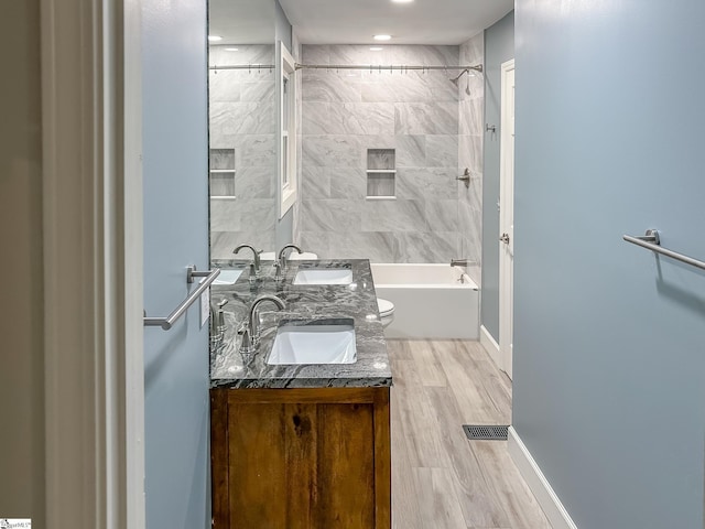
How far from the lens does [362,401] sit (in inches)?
81.4

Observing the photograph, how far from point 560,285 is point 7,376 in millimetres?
2090

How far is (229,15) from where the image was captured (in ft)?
8.29

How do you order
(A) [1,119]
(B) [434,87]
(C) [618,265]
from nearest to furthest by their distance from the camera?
(A) [1,119], (C) [618,265], (B) [434,87]

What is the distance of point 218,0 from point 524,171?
1.43 m

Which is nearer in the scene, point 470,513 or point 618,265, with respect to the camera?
point 618,265

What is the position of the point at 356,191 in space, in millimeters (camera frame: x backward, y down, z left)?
(-6348, -639, -34)

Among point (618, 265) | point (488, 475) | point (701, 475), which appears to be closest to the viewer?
point (701, 475)

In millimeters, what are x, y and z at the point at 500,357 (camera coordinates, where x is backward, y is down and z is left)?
(-4918, 629, -1001)

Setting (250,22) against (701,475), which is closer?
(701,475)

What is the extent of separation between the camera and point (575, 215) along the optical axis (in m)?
2.45

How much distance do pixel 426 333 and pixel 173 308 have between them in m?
4.27

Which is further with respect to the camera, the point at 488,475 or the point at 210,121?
the point at 488,475

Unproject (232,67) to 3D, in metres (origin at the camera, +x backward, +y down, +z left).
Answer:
(-2.54, -0.69, 0.42)

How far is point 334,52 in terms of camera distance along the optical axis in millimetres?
6152

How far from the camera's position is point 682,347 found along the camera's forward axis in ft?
5.69

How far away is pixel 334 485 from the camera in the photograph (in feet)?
6.87

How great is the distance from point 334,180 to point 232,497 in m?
4.45

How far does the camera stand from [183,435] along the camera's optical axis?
166cm

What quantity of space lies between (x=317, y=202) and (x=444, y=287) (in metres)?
1.42

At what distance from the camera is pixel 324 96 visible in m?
6.17

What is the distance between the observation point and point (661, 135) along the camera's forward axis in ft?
5.93

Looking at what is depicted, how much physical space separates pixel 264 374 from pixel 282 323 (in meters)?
0.64
